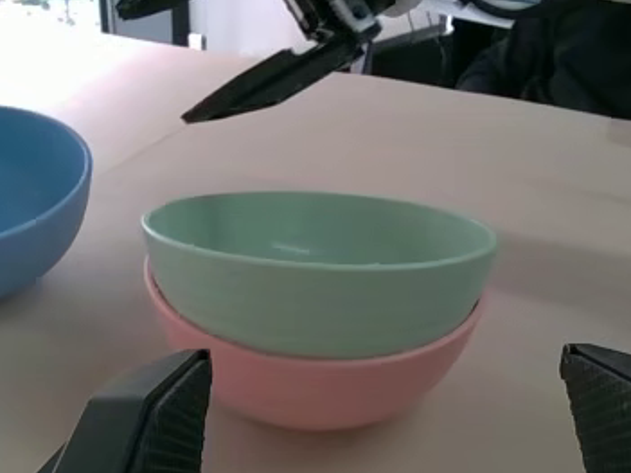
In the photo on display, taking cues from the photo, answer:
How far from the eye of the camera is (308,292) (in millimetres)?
217

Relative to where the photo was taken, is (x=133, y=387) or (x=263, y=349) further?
(x=263, y=349)

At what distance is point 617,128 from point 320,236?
1.401 feet

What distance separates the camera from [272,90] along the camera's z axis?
0.315m

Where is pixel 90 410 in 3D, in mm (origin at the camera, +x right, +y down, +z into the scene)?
(-24, 19, 75)

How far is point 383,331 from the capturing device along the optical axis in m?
0.226

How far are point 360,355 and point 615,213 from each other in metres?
0.311

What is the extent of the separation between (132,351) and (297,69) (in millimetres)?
141

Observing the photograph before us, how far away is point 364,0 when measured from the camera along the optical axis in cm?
30.2

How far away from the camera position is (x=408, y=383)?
243mm

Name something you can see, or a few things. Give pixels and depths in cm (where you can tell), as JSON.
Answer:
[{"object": "pink bowl", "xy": [320, 387], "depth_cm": 23.4}, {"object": "green bowl", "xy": [319, 263]}]

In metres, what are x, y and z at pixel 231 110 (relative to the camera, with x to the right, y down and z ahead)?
(-0.037, -0.055, 0.321)

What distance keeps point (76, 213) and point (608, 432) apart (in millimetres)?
293

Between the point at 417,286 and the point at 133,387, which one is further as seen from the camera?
the point at 417,286

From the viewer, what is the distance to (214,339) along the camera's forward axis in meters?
0.236

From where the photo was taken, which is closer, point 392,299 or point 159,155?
point 392,299

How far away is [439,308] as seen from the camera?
0.233 meters

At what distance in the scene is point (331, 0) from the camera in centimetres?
30.1
